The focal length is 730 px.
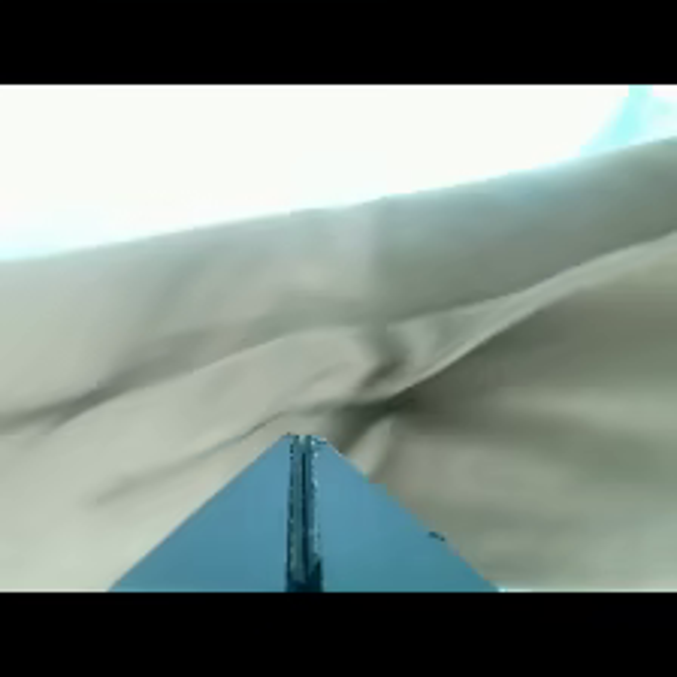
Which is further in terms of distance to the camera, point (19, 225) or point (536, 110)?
point (536, 110)

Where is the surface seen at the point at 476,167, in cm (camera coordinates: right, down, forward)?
(8.9, -10.2, 40.3)

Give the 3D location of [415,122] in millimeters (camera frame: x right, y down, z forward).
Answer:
(50, -114, 364)

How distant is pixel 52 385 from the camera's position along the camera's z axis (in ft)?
0.817

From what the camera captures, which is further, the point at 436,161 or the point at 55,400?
the point at 436,161

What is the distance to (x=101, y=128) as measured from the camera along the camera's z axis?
0.248m

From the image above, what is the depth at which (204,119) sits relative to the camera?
27.7 centimetres

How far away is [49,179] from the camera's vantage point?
0.240 m

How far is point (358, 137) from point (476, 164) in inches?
3.74

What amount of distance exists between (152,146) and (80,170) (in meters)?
0.030

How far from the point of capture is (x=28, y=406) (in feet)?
0.804

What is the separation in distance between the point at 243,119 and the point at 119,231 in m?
0.071

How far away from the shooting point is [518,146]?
0.426m

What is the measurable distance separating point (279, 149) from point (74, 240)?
0.101m

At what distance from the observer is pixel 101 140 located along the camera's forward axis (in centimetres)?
24.9

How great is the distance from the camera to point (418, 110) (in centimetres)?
36.4

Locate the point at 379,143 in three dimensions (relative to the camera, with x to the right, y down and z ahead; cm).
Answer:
(3.1, -9.9, 34.8)

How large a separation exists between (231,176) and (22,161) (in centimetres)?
8.5

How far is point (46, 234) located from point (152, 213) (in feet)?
0.136

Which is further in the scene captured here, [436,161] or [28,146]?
[436,161]

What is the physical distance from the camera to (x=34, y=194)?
0.777 ft
